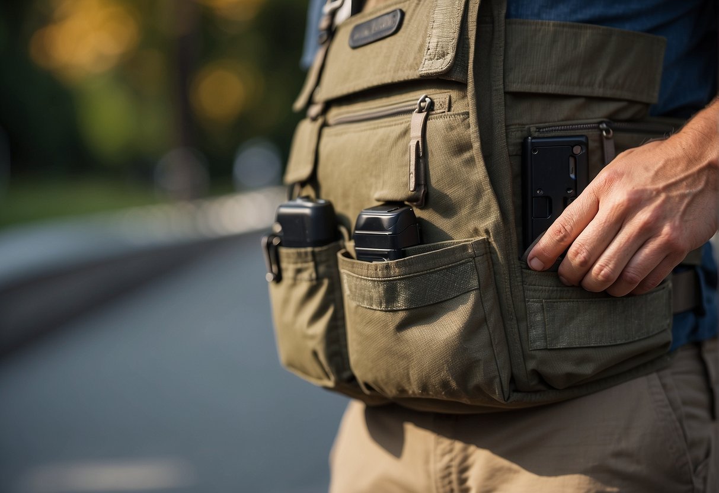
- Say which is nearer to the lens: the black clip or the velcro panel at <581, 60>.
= velcro panel
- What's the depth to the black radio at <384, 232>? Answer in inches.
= 37.7
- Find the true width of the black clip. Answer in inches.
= 0.6
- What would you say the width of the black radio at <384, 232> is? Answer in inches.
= 2.4
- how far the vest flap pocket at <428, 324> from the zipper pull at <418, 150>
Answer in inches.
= 6.1
